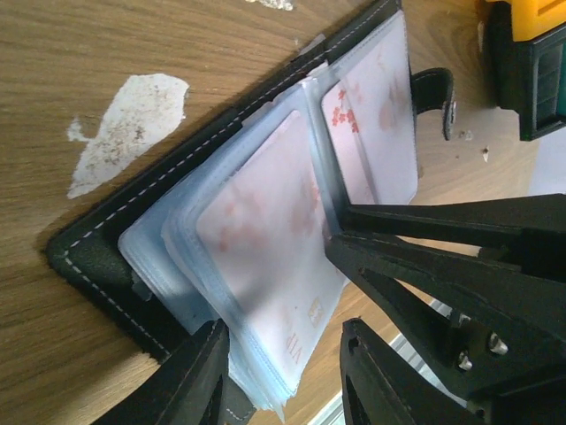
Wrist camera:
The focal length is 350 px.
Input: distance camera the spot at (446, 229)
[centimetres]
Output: Somewhere near 12.7 centimetres.
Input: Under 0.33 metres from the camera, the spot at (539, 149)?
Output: No
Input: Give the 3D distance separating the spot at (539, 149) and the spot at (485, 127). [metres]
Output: Looks like 0.362 metres.
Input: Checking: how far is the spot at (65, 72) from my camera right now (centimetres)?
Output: That's 6.8 centimetres.
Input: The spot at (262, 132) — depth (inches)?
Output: Estimated at 3.8 inches.
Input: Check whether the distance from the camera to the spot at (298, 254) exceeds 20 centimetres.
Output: No
